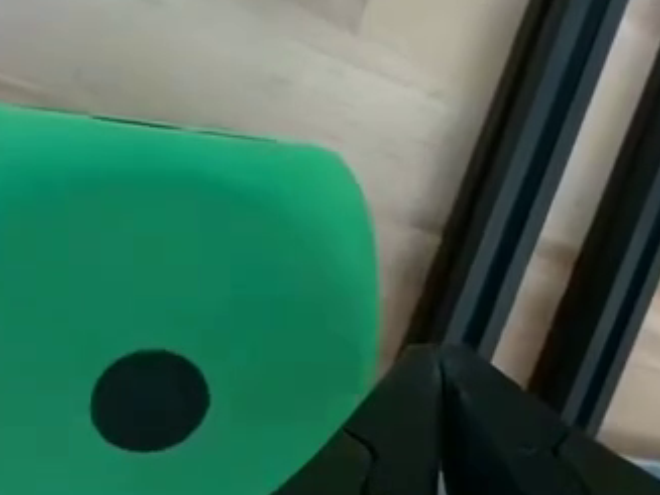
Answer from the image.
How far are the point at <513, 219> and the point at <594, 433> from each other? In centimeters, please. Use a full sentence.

Measured in 3D, the distance from the point at <513, 219> to the point at <594, 433> is 8.2 centimeters.

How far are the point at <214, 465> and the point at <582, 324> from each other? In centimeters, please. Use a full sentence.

Measured in 3D, the distance from the point at <214, 465> to the point at <582, 324> is 14.3 centimeters.

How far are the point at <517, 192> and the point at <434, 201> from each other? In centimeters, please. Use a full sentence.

Measured in 3D, the distance from the point at <517, 192> to the point at <434, 201> is 2.5 centimeters.

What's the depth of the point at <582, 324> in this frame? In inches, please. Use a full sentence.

From where the picture was taken, the point at <582, 324> is about 8.3 inches away.

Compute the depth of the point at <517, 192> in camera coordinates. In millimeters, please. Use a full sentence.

The z-distance from the camera to the point at <517, 192> is 193 millimeters.

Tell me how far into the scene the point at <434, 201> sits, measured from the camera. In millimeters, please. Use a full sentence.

From the viewpoint of this photo, the point at <434, 201> is 198 millimeters away.

